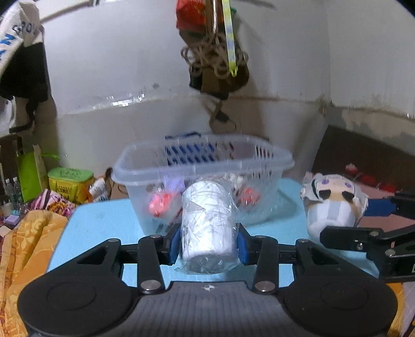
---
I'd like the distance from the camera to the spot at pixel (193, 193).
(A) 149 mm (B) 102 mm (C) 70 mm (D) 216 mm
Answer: (A) 149 mm
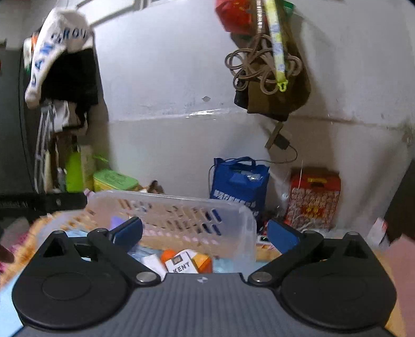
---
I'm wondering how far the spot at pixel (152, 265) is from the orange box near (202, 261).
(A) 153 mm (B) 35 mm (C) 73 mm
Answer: (C) 73 mm
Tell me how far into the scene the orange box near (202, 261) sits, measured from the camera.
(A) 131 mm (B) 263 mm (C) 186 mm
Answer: (B) 263 mm
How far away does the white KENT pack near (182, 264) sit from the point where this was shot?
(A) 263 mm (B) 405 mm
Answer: (A) 263 mm
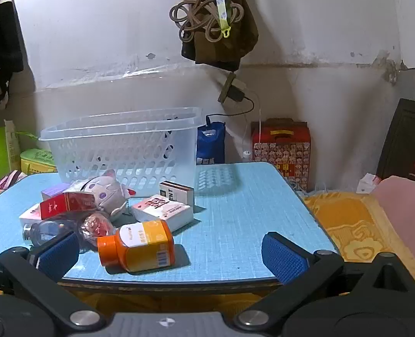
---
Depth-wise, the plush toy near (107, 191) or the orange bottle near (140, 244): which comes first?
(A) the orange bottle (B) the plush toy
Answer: (A) the orange bottle
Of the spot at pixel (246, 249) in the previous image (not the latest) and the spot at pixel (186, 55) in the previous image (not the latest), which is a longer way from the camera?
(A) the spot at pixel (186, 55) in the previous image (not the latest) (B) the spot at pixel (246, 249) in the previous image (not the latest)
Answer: (A) the spot at pixel (186, 55) in the previous image (not the latest)
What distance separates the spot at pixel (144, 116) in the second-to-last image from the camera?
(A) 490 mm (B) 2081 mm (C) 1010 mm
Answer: (C) 1010 mm
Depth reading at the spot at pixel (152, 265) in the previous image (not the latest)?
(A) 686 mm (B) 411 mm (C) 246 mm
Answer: (C) 246 mm
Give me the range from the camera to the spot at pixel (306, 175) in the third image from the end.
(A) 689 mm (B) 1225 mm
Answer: (B) 1225 mm
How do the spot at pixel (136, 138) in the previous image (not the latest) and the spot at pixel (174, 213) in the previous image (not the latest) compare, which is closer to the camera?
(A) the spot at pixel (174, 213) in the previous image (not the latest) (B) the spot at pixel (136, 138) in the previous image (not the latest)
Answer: (A) the spot at pixel (174, 213) in the previous image (not the latest)
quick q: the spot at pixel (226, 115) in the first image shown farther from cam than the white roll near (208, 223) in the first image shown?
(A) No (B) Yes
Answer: (B) Yes
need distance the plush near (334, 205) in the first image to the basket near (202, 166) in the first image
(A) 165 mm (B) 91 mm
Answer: (A) 165 mm
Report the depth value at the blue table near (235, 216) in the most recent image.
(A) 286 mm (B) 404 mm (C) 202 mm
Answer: (B) 404 mm
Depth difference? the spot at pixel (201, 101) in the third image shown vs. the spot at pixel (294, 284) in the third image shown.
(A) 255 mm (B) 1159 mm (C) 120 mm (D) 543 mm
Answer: (B) 1159 mm
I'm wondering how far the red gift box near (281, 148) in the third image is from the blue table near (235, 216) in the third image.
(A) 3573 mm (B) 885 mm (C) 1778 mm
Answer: (B) 885 mm
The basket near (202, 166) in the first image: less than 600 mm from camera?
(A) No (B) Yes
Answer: (B) Yes
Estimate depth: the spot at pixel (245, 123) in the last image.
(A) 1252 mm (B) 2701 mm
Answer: (A) 1252 mm
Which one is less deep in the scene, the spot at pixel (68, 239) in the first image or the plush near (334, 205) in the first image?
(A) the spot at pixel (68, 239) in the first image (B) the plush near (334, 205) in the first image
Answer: (B) the plush near (334, 205) in the first image
